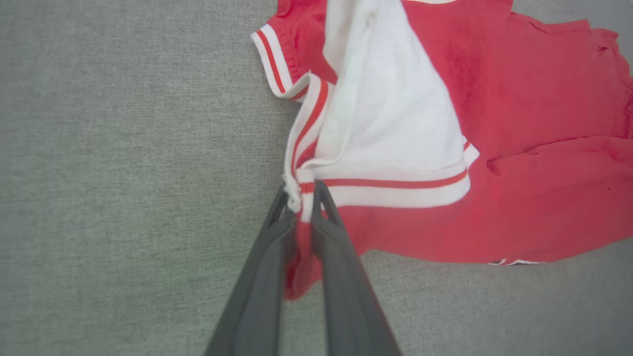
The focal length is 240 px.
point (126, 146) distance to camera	131 mm
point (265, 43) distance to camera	155 mm
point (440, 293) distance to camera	159 mm
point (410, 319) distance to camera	152 mm
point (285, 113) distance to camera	154 mm
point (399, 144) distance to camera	127 mm
